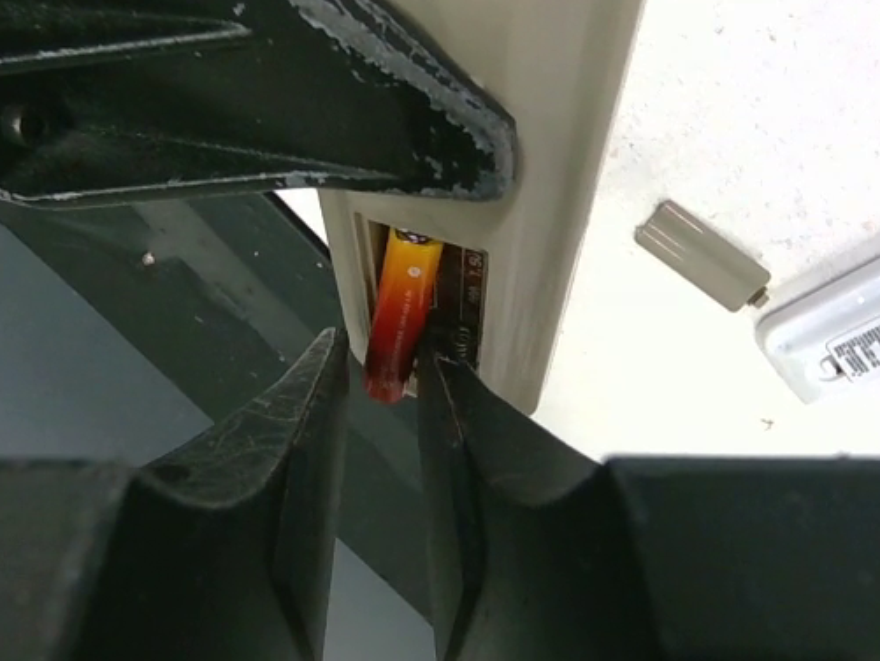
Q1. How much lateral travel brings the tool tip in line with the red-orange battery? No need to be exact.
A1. right 6 millimeters

